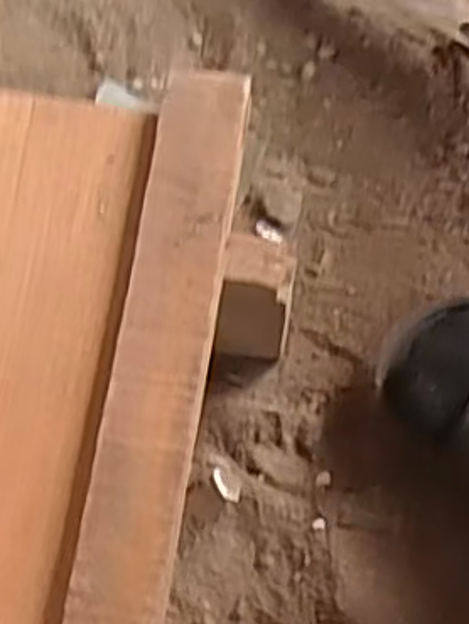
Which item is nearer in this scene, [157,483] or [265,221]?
[157,483]

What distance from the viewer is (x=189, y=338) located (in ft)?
1.392

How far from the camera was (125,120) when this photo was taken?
48.6 centimetres

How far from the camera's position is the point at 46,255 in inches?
17.87

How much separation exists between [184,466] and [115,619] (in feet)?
0.237

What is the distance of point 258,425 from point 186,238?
0.138 m

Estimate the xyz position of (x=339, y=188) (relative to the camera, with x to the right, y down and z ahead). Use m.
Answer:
(0.063, -0.072, 0.599)

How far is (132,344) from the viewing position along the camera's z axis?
426mm

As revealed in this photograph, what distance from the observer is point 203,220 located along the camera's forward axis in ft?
1.459

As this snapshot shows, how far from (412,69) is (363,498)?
285 millimetres

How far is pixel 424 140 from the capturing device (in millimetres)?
615

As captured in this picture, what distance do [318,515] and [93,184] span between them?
0.696 ft

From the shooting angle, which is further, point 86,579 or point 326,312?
point 326,312

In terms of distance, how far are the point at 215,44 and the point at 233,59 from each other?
0.76 inches

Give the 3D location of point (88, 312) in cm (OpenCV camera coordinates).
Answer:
(-6.8, 0.1, 44.1)

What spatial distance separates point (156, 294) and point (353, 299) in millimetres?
172

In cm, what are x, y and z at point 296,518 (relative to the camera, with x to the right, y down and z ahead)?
(3.5, 11.5, 51.3)

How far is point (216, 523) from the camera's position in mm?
519

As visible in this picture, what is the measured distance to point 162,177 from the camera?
1.505ft

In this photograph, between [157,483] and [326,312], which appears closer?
[157,483]

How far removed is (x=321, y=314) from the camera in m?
0.570
